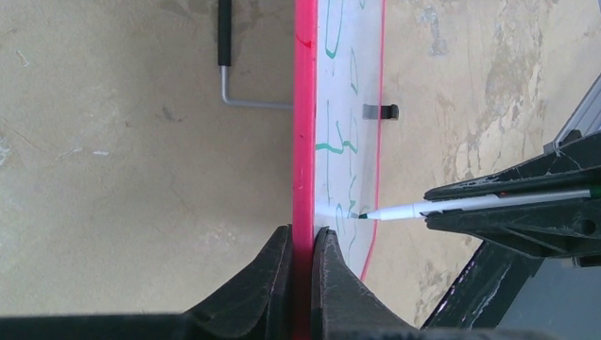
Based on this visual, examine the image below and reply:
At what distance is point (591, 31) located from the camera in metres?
0.61

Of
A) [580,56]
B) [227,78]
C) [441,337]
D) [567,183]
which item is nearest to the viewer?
[441,337]

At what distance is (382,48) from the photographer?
1.306ft

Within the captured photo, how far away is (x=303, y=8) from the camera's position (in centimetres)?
11.7

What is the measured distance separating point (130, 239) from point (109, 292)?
40 millimetres

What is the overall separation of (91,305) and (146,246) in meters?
0.05

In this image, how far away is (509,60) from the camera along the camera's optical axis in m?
0.51

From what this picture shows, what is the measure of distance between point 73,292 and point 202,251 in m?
0.09

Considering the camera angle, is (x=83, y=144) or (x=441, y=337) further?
(x=83, y=144)

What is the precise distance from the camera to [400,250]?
44.5 centimetres

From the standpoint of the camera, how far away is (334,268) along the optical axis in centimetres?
10.1

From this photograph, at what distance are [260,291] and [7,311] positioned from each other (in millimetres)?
268

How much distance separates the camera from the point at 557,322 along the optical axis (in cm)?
62.4

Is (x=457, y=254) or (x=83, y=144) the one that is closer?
(x=83, y=144)

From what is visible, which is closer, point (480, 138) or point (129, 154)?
point (129, 154)

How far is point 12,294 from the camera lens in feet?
0.90

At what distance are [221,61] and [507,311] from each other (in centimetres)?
50.8

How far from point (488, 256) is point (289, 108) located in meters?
0.35

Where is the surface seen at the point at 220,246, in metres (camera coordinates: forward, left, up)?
(0.341, 0.065, -0.063)

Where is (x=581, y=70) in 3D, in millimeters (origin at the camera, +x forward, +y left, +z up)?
(602, -441, 156)

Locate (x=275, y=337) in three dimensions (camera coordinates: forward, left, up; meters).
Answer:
(0.078, 0.005, -0.032)

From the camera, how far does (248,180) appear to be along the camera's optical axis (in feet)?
1.14

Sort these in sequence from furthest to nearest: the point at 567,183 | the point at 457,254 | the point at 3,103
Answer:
the point at 457,254 > the point at 3,103 > the point at 567,183
